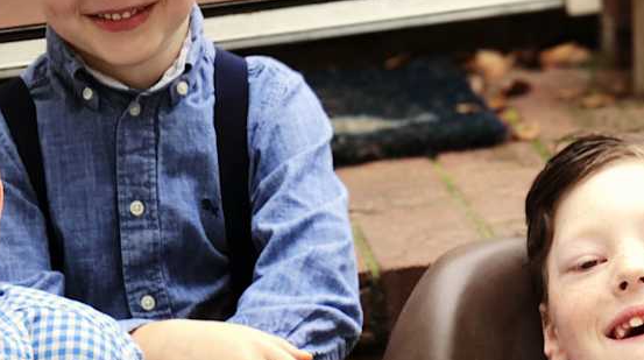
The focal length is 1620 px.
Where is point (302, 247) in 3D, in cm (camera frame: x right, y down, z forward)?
(-3, 9, 219)

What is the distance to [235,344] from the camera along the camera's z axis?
6.69ft

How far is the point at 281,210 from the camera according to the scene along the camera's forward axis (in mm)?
2222

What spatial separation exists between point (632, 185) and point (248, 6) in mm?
1234

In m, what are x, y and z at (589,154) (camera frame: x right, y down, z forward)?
(0.35, -0.03, 2.14)

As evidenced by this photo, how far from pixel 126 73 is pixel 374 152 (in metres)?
0.96

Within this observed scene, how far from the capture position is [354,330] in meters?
2.23

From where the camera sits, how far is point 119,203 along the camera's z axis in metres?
2.24

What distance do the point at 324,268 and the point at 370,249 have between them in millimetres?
510

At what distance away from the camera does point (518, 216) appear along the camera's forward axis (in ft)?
9.22

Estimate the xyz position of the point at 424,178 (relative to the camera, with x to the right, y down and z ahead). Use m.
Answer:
(0.19, 0.00, 3.03)

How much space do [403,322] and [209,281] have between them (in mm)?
291

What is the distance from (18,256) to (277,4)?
1.13m

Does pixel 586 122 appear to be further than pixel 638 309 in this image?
Yes

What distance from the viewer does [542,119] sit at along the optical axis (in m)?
3.25

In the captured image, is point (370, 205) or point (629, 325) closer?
point (629, 325)

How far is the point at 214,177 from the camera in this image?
7.44 feet

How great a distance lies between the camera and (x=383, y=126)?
314 cm

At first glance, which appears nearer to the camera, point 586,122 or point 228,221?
point 228,221

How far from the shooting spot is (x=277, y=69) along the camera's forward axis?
7.73 ft

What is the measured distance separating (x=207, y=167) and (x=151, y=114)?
0.36 ft
